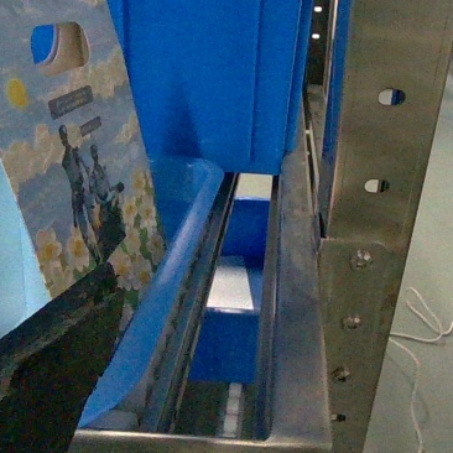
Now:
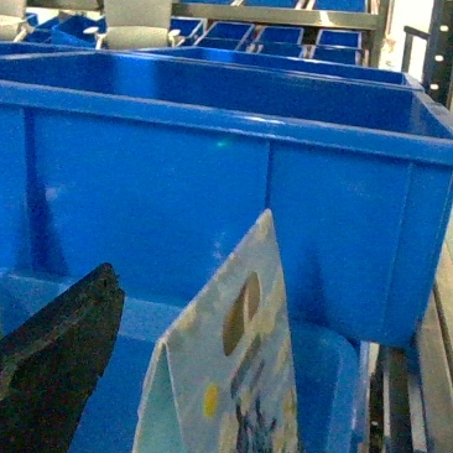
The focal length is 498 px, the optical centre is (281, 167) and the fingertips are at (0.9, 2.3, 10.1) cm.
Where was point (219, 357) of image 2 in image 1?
[28, 63]
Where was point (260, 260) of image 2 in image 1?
[86, 20]
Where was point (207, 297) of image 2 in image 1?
out of view
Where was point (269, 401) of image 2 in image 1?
[112, 162]
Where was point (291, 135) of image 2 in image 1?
out of view
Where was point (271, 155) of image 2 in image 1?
out of view
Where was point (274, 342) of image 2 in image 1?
[114, 111]
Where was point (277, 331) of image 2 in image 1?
[118, 103]
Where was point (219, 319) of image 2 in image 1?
[24, 28]
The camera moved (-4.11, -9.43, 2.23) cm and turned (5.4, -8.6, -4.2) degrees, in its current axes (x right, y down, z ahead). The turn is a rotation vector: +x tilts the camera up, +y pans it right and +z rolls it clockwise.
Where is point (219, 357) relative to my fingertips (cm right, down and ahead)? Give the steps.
Same point in image 1: (28, 63)
Lens distortion: small
With the camera's turn undone = (28, 63) rotated by (-5.4, 8.6, 4.2) degrees = (125, 102)
Disparity in y = 102 - 357 = -255 px
Pixels from centre = 102 - 167 = -65 px
Depth = (focal length * move down - pixels from centre * move ahead) / disparity = (498 * (-9.43) - (-65) * 2.23) / (-255) = (-4696.14 - (-144.95)) / (-255) = -4551.19 / (-255) = 17.8 cm
Right of the camera = (x - centre x) * depth / focal length = (219 - 281) * 17.8 / 498 = -2.2 cm
Down from the camera = (y - centre y) * depth / focal length = (357 - 167) * 17.8 / 498 = 6.8 cm
Offset = (right, down, depth) - fingertips = (-2.2, 6.8, 17.8) - (0.9, 2.3, 10.1) = (-3.1, 4.5, 7.7) cm
If I closed now, would that point be between the fingertips? no
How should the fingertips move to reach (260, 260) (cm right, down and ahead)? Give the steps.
Same point in image 1: (86, 20)
Lens distortion: small
With the camera's turn undone = (86, 20) rotated by (-5.4, 8.6, 4.2) degrees = (180, 65)
Disparity in y = 65 - 260 = -195 px
Pixels from centre = 65 - 167 = -102 px
Depth = (focal length * move down - pixels from centre * move ahead) / disparity = (498 * (-9.43) - (-102) * 2.23) / (-195) = (-4696.14 - (-227.46)) / (-195) = -4468.68 / (-195) = 22.9 cm
Right of the camera = (x - centre x) * depth / focal length = (260 - 281) * 22.9 / 498 = -1.0 cm
Down from the camera = (y - centre y) * depth / focal length = (260 - 167) * 22.9 / 498 = 4.3 cm
Offset = (right, down, depth) - fingertips = (-1.0, 4.3, 22.9) - (0.9, 2.3, 10.1) = (-1.9, 2.0, 12.8) cm
If I closed now, would that point be between the fingertips? no
